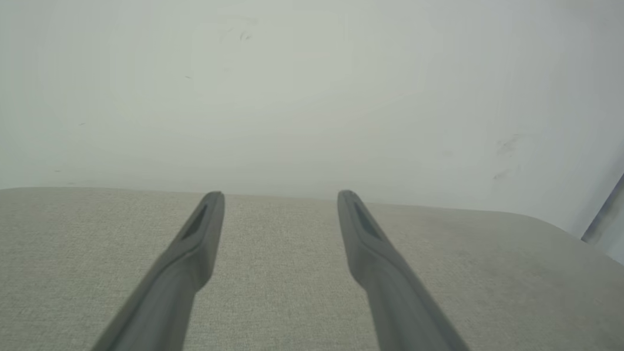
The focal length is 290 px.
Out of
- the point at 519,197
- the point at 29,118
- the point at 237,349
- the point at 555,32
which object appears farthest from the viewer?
the point at 519,197

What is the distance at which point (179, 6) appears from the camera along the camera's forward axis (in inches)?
20.35

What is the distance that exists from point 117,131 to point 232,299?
50.4 cm

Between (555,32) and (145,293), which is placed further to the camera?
(555,32)

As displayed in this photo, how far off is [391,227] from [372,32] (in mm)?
414

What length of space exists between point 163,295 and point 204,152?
615 mm

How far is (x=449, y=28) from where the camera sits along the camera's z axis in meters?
0.653

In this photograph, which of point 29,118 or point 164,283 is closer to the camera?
point 164,283

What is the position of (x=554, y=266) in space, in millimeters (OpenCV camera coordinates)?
(374, 140, 453)

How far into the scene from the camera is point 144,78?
0.551m

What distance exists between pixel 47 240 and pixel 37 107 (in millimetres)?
404

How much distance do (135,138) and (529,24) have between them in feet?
3.072

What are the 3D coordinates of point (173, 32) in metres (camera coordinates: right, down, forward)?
(-0.264, -0.275, 0.531)

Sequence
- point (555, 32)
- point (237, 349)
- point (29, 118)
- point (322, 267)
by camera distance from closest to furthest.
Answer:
point (237, 349) → point (322, 267) → point (29, 118) → point (555, 32)

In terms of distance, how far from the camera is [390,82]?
671 millimetres

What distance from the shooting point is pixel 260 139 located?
2.140ft

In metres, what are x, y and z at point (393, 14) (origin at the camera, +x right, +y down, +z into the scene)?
(0.171, -0.337, 0.613)

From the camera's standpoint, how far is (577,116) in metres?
0.832

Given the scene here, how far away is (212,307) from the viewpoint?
0.259 m

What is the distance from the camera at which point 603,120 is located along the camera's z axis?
859 mm

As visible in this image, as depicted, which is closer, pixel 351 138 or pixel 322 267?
pixel 322 267

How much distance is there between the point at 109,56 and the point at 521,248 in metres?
0.810

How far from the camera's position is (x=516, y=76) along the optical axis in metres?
0.738
